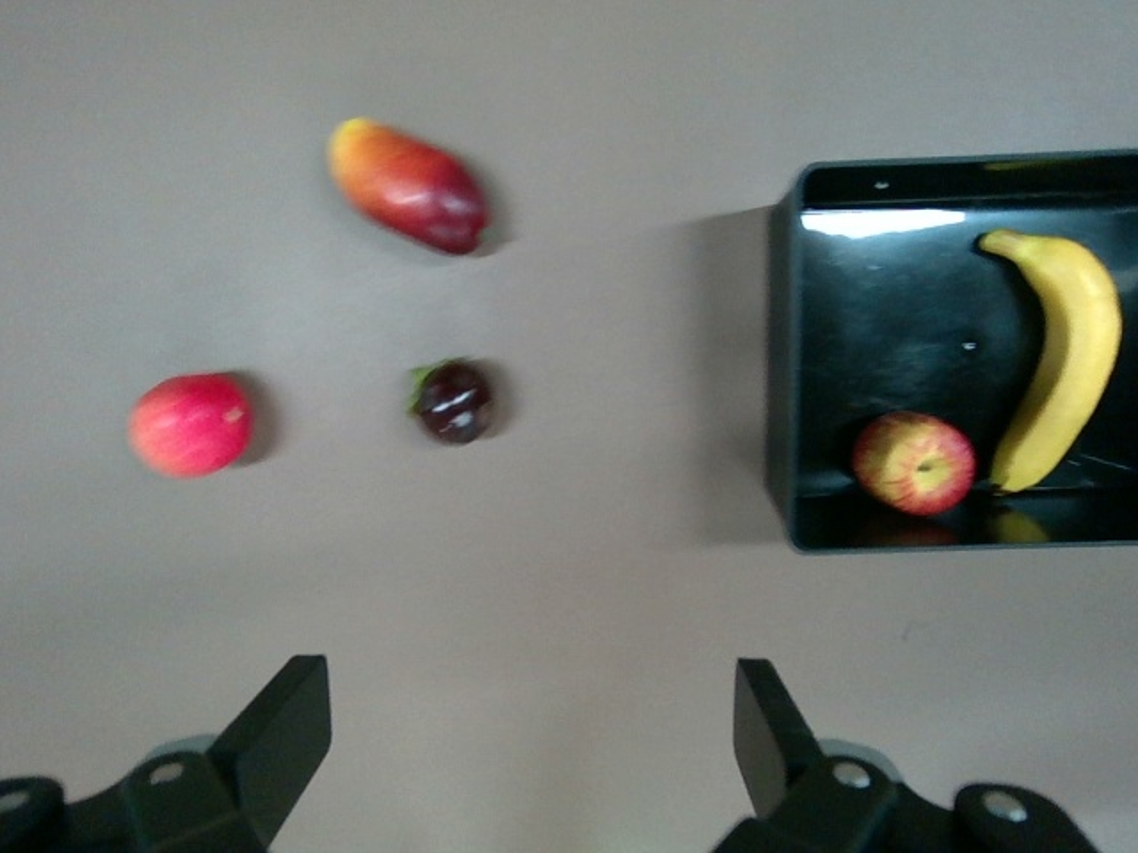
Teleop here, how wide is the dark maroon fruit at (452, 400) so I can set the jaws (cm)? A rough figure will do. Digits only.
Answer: 6
